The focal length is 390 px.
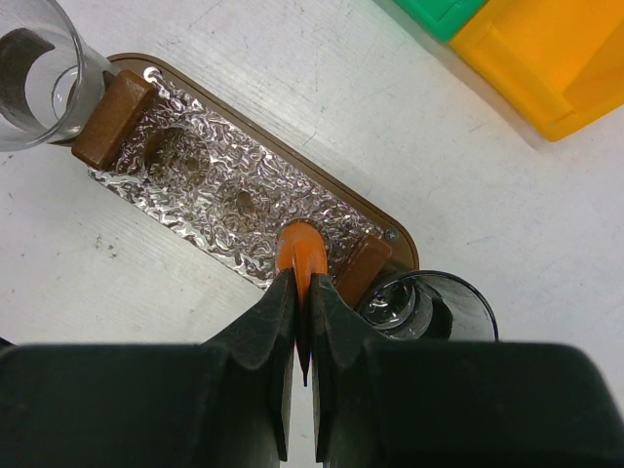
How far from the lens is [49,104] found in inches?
10.46

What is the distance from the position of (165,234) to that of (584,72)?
0.380 meters

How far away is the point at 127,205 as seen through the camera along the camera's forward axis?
0.323 metres

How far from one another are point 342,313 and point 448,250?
0.272 m

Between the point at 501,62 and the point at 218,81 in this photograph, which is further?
the point at 218,81

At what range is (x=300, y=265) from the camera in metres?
0.143

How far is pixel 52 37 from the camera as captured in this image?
0.744 ft

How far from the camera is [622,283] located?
35.9 centimetres

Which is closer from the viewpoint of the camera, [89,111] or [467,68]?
[89,111]

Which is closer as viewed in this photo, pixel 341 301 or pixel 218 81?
pixel 341 301

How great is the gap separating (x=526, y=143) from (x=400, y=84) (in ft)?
0.412

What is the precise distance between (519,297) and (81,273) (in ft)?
1.290

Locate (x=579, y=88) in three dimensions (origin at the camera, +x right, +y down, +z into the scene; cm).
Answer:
(22.1, -11.8, 31.1)

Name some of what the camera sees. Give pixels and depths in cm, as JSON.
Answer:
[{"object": "small orange wedge-shaped toothpaste tube", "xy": [300, 248], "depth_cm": 16.0}, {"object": "crinkled silver foil insert", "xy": [210, 184], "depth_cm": 23.4}, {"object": "small brown block", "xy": [364, 268], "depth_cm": 23.3}, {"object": "flat dark-brown oval wooden-looking tray", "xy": [403, 255], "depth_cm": 31.2}]

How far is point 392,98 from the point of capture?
0.326 metres

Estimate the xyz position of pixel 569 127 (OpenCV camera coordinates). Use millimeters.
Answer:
(202, -82, 295)

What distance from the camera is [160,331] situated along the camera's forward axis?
1.110 ft

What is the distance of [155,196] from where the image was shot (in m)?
0.232
